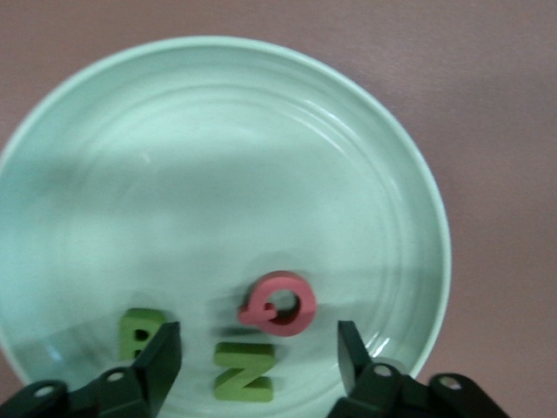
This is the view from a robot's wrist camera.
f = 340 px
Input: offset fingertips→the light green plate at (192, 167), gripper frame, all three axes
Output: left 1.1 inches, up 3.1 inches, back 0.1 inches
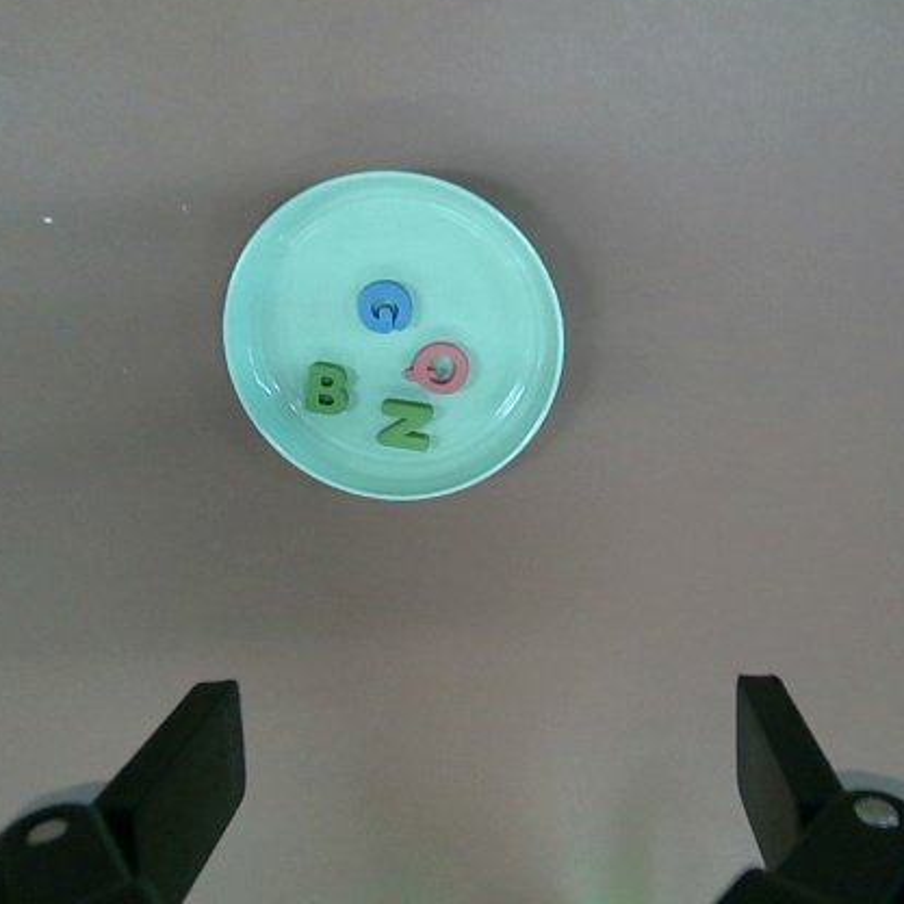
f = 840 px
Input: offset fingertips→the light green plate at (319, 356), gripper frame, all three axes
Output: left 4.9 inches, up 1.5 inches, forward 14.1 inches
